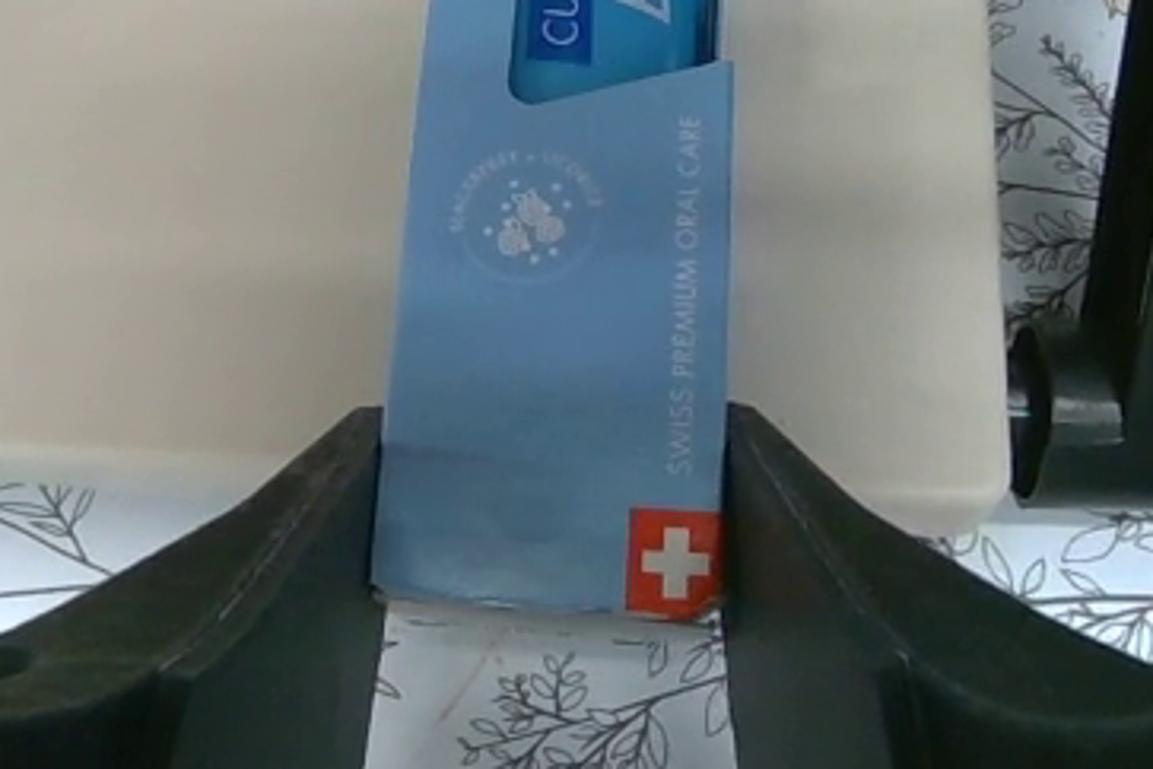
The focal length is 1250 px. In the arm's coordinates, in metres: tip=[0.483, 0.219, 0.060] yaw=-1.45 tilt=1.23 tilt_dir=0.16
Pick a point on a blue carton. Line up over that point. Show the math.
Blue carton: pixel (551, 468)
Where the gripper would land: (551, 438)
Error right in the image ≈ 0.002 m
Error up in the image ≈ -0.007 m
Image right, in the arm's axes = (cos(yaw), sin(yaw)) = (cos(-1.45), sin(-1.45)) = (0.121, -0.993)
Image up, in the arm's axes = (-sin(yaw), cos(yaw)) = (0.993, 0.121)
Move = error right × image right + error up × image up = 0.002 × (0.121, -0.993) + (-0.007) × (0.993, 0.121) = (-0.007, -0.003) m
Target = tip + move = (0.483, 0.219) + (-0.007, -0.003) = (0.476, 0.216) m
Distance to move = √((-0.007)² + (-0.003)²) = 0.008 m
Lined up before the move (within 0.02 m)? 0.008 < 0.02, so yes
